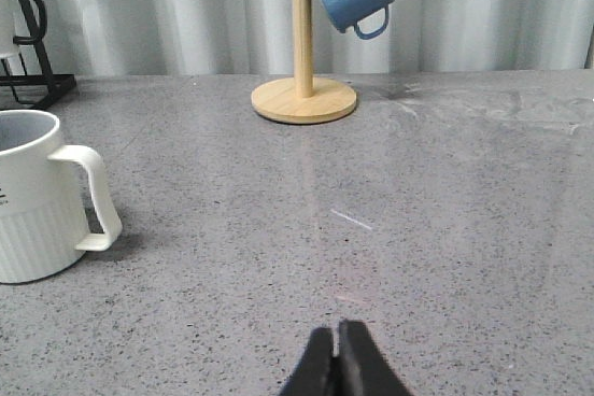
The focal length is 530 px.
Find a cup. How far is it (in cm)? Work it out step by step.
Pixel: (41, 236)
Edges: (57, 117), (57, 271)
Apparent size = 271 - 117 = 154 px
Real size: about 10.2 cm
Depth = focal length * real size / apparent size = 530 * 10.2 / 154 = 35.1 cm
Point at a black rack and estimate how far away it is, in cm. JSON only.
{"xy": [58, 83], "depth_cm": 67.8}
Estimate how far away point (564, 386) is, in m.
0.27
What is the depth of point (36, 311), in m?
0.33
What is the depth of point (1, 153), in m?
0.30
